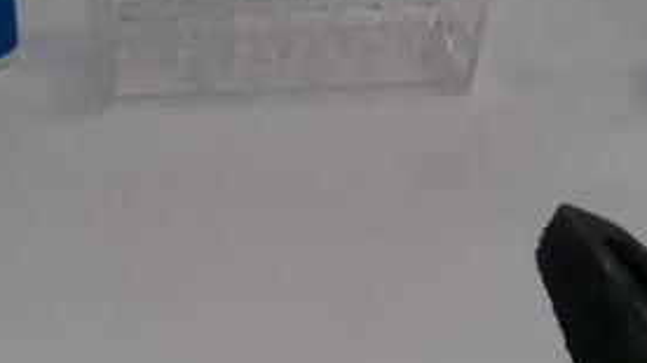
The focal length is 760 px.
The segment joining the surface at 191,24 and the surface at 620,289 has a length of 40.5 cm.
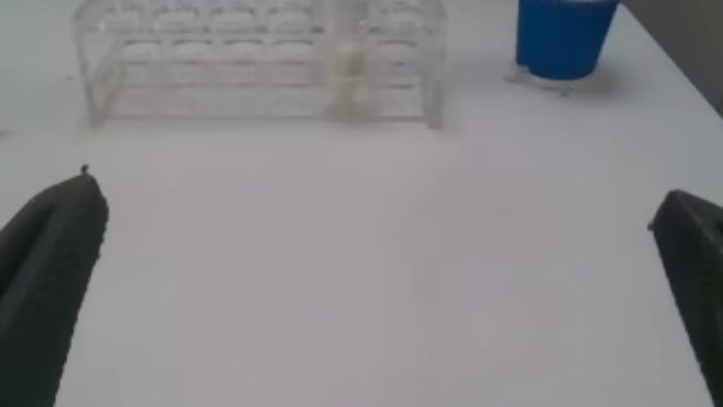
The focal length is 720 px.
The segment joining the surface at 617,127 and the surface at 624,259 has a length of 14.1 cm.
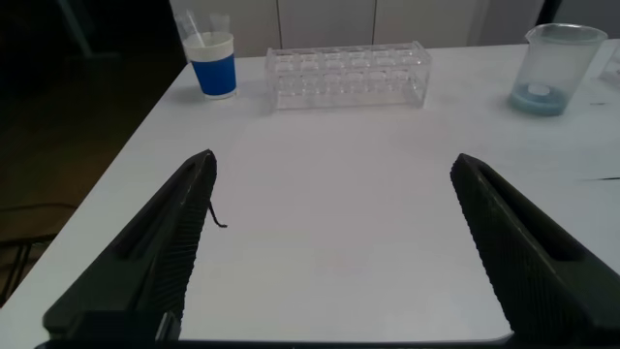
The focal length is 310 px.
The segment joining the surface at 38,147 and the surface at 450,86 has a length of 231.1 cm.
